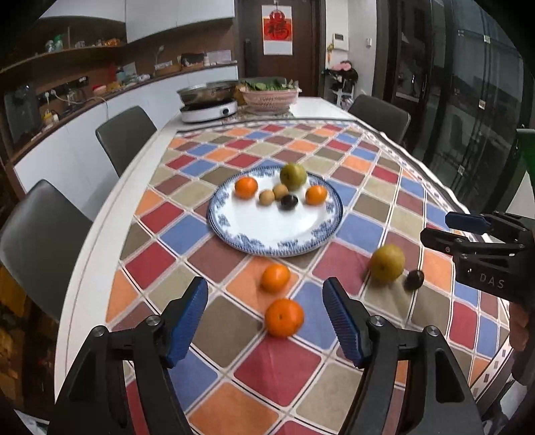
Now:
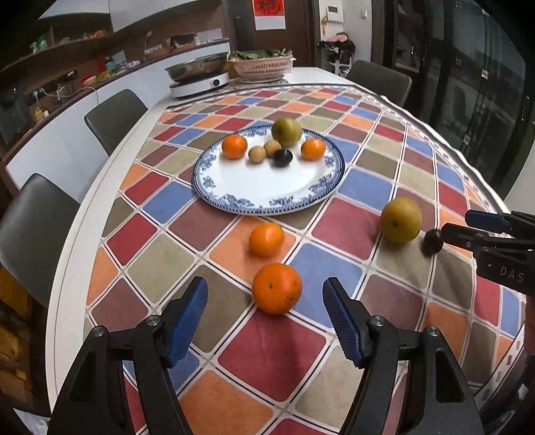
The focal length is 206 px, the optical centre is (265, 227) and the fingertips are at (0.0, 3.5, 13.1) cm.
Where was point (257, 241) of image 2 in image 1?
[268, 278]
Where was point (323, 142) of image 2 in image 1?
[325, 188]
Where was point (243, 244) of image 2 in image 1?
[255, 280]
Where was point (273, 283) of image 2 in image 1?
[283, 314]
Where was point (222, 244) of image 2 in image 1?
[237, 279]
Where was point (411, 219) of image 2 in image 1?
[396, 263]
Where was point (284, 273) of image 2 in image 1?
[291, 306]
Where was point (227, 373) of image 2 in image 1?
[241, 385]
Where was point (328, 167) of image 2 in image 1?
[328, 213]
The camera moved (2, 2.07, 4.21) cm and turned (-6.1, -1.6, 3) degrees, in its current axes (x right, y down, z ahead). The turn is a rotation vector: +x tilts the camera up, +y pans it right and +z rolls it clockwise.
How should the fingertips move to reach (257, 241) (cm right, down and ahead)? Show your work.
In image 1: (268, 278)
Lens distortion: small
Without the rotation = (268, 278) rotated by (6.1, 1.6, -3) degrees = (276, 255)
Disparity in x = 276 - 257 = 19 px
Pixels from centre = 276 - 265 = 11 px
Depth = (focal length * move right - pixels from centre * move ahead) / disparity = (206 * 2 - 11 * 4.21) / 19 = (412 - 46.31) / 19 = 365.69 / 19 = 19.2 cm
Right of the camera = (x - centre x) * depth / focal length = (257 - 265) * 19.2 / 206 = -0.7 cm
Down from the camera = (y - centre y) * depth / focal length = (241 - 227) * 19.2 / 206 = 1.3 cm
From the fingertips = (right, down, depth) - fingertips = (-0.7, 1.3, 19.2) - (0.0, 3.5, 13.1) = (-0.7, -2.2, 6.1) cm
Would closing now pinch that exact spot? no
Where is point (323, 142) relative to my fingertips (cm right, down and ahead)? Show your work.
In image 1: (325, 188)
Lens distortion: too large to triangulate
Depth ~ 27.9 cm
Right of the camera ~ 8.7 cm
Down from the camera ~ -12.6 cm
From the fingertips = (right, down, depth) - fingertips = (8.7, -12.6, 27.9) - (0.0, 3.5, 13.1) = (8.7, -16.1, 14.8) cm
Would closing now pinch that exact spot? no
